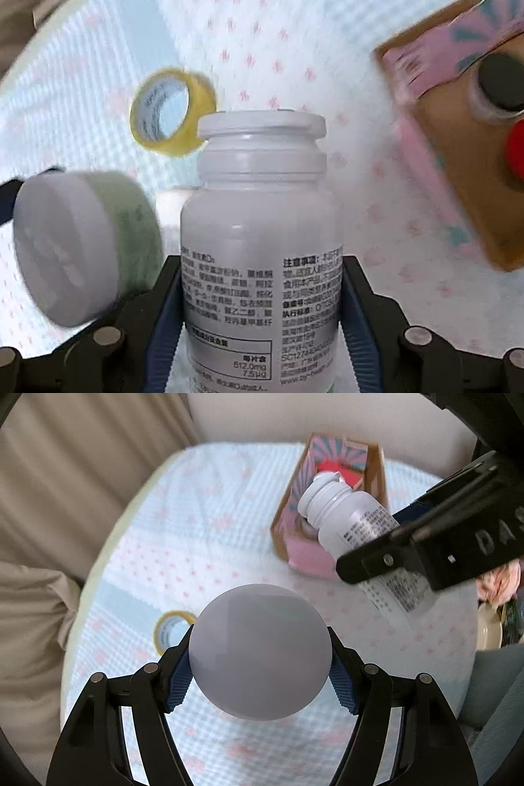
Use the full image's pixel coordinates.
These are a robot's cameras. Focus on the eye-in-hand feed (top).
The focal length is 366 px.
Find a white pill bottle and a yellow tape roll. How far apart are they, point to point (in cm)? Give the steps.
White pill bottle: at (259, 273), depth ≈ 8.9 cm
Yellow tape roll: at (170, 113), depth ≈ 42.1 cm
Gap across the image ≈ 14.0 cm
Depth gap = 42.1 - 8.9 = 33.2 cm
Straight-line distance = √(gap across the image² + depth gap²) = √(14.0² + 33.2²) = 36.0 cm
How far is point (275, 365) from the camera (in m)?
0.091
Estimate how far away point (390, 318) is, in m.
0.086
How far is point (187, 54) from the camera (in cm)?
43.1
